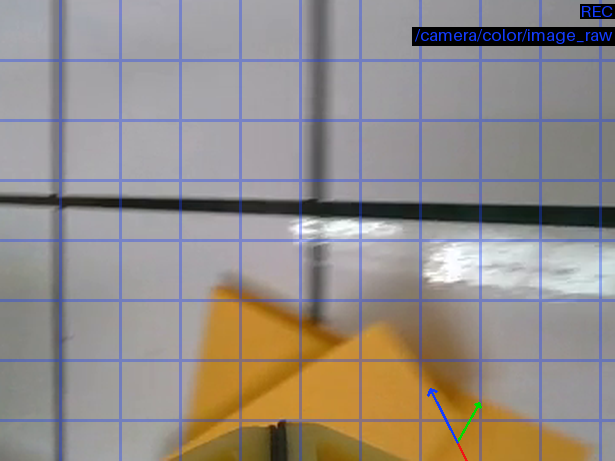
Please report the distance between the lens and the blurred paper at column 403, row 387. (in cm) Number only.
14.2
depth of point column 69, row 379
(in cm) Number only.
21.5
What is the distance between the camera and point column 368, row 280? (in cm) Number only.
15.3
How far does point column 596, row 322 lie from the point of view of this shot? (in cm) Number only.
12.7
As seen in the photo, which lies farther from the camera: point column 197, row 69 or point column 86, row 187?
point column 86, row 187
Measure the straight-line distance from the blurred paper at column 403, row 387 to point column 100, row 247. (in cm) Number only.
10.7
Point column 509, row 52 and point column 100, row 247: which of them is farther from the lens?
point column 100, row 247
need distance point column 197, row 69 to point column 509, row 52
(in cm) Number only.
8.2
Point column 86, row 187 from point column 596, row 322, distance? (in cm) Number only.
14.8
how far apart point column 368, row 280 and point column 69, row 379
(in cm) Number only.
11.6
